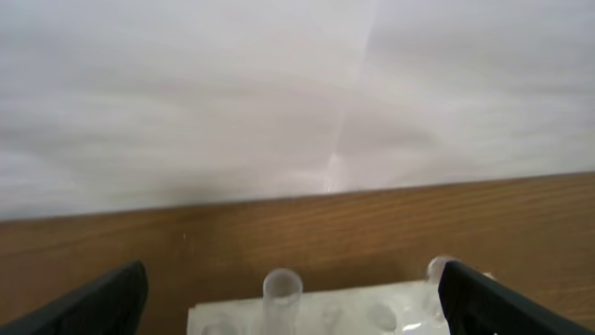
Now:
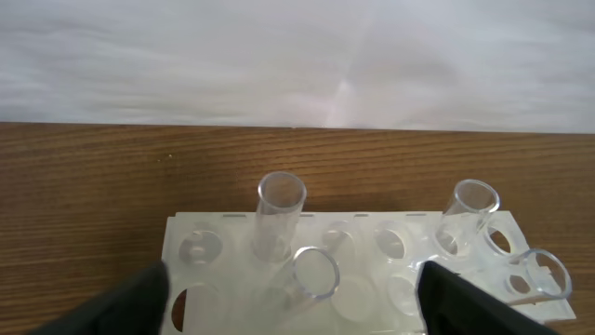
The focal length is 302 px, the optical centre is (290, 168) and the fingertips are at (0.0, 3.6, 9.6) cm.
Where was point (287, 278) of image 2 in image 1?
out of view
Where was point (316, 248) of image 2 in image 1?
[318, 326]
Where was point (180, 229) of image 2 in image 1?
[200, 319]
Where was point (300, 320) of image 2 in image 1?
out of view
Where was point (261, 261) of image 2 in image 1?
out of view
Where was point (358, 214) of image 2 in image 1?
[351, 291]
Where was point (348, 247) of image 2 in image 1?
[345, 322]
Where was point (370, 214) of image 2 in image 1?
[362, 290]
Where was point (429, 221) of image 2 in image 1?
[416, 291]
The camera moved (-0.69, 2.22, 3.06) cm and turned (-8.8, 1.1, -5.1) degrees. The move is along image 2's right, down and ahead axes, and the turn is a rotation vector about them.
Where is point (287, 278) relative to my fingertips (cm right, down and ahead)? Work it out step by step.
Match in image 1: out of view, so can't triangulate
Depth by eye ~ 12.9 cm
Right of the camera = (x - centre x) * depth / focal length = (287 - 290) * 12.9 / 302 = -0.1 cm
Down from the camera = (y - centre y) * depth / focal length = (278 - 168) * 12.9 / 302 = 4.7 cm
From the fingertips = (right, down, depth) - fingertips = (-0.1, 4.7, 12.9) - (0.0, 3.6, 9.6) = (-0.1, 1.1, 3.3) cm
Is that point where the fingertips would close? no
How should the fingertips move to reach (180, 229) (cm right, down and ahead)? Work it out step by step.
Match in image 1: (200, 319)
Lens distortion: small
Without the rotation = (200, 319) rotated by (8.8, -1.1, 5.1) degrees = (189, 257)
Disparity in y = 257 - 229 = 28 px
Pixels from centre = 257 - 168 = 89 px
Depth = (focal length * move down - pixels from centre * move ahead) / disparity = (302 * 2.22 - 89 * 3.06) / 28 = (670.44 - 272.34) / 28 = 398.1 / 28 = 14.2 cm
Right of the camera = (x - centre x) * depth / focal length = (180 - 290) * 14.2 / 302 = -5.2 cm
Down from the camera = (y - centre y) * depth / focal length = (229 - 168) * 14.2 / 302 = 2.9 cm
From the fingertips = (right, down, depth) - fingertips = (-5.2, 2.9, 14.2) - (0.0, 3.6, 9.6) = (-5.2, -0.7, 4.6) cm
Is that point where the fingertips would close? no
